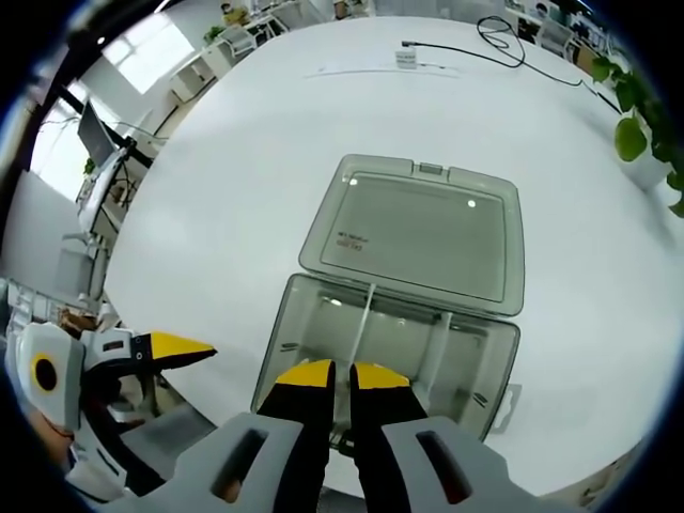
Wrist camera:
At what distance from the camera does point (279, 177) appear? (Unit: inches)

Roughly 10.0 inches from the viewpoint.

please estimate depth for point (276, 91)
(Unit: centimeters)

Approximately 34.7 centimeters.

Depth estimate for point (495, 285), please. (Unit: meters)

Maybe 0.135 meters.

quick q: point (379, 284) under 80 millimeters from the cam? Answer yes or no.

No

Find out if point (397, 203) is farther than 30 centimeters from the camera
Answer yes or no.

No

